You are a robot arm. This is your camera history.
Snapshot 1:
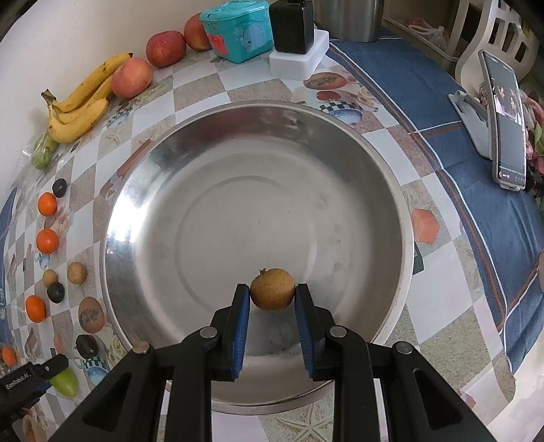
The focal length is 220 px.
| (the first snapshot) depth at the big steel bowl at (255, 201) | 17.7 cm. |
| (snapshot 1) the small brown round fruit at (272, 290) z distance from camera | 11.2 cm. |
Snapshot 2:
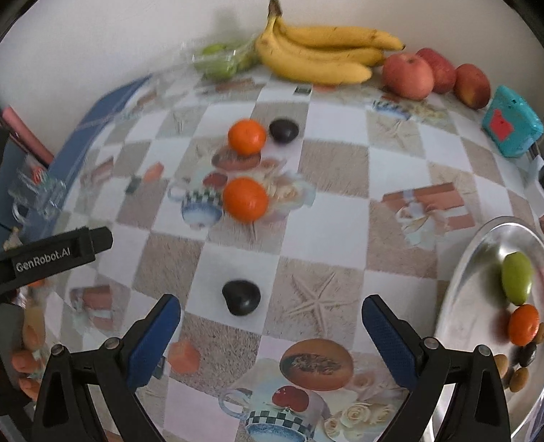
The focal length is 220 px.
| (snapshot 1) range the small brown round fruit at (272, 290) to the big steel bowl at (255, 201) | 8.4 cm. |
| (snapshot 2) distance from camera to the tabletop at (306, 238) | 17.2 cm. |
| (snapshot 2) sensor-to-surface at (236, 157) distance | 22.0 cm. |
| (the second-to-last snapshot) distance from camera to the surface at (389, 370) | 6.0 cm. |
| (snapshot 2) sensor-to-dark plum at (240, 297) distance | 14.2 cm. |
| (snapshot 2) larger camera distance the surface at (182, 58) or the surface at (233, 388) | The surface at (182, 58). |
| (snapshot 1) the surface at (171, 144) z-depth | 17.8 cm. |
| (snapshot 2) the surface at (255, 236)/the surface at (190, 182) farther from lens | The surface at (190, 182). |
